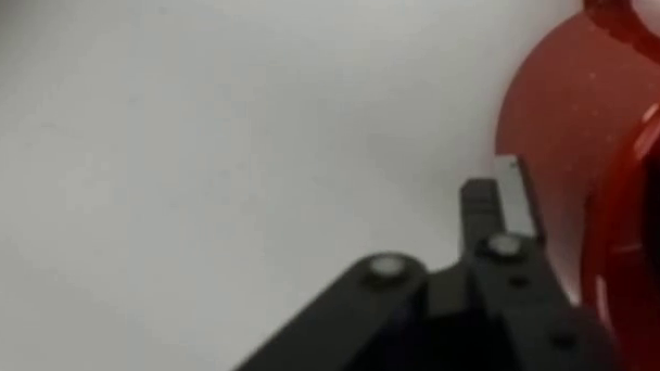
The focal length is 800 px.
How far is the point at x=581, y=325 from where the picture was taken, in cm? It's roughly 10.0 cm from the lens.
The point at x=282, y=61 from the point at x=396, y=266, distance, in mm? Roughly 97 mm in a straight line.
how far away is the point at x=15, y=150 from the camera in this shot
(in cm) About 20.9 cm.
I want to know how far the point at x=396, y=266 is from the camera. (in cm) 12.2 cm or so.
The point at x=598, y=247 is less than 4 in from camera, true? No.
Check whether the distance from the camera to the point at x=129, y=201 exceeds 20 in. No.
